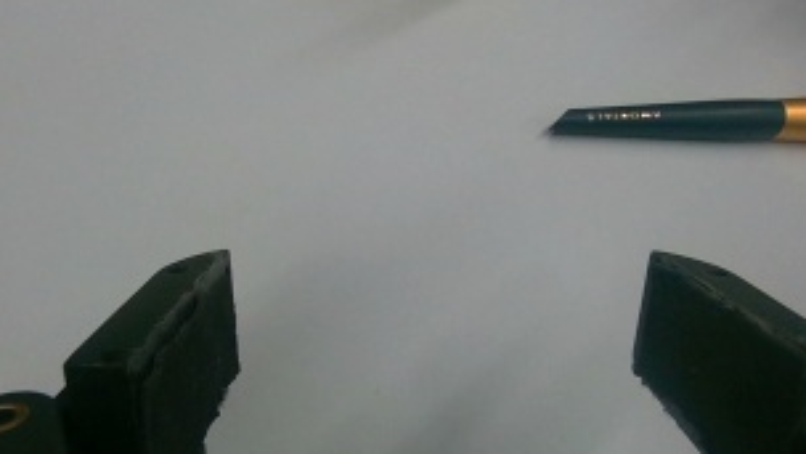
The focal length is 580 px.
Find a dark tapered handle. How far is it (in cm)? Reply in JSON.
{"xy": [741, 120], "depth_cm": 23.9}
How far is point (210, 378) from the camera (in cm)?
8.6
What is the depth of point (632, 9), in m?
0.301
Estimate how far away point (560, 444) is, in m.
0.171
